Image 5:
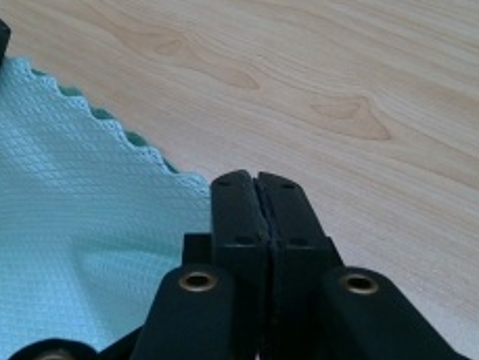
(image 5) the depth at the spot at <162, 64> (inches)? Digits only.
9.6
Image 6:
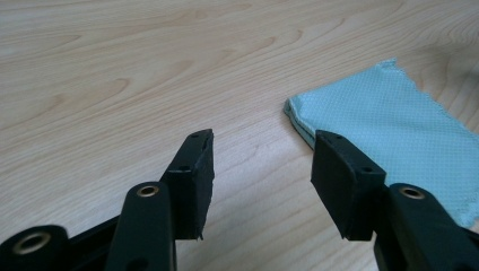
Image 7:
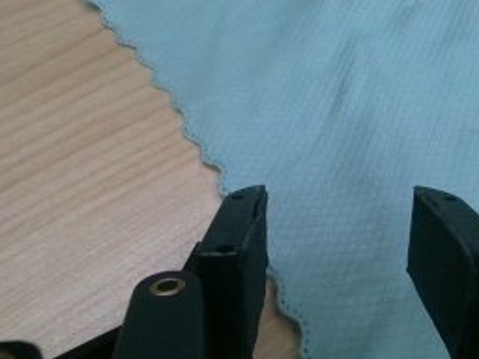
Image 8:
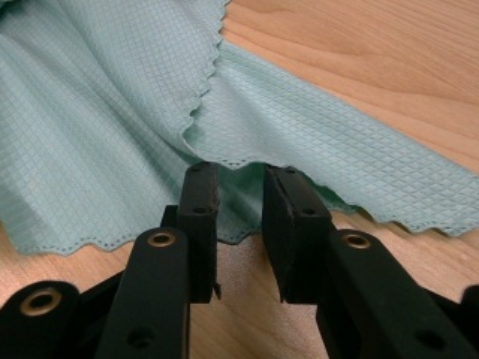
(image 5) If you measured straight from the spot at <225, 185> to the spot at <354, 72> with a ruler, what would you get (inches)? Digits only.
6.0
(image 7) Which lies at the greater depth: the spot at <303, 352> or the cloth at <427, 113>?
cloth at <427, 113>
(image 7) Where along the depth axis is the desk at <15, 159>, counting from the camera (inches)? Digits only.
5.9
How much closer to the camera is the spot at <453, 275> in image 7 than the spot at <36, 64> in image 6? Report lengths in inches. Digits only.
4.1
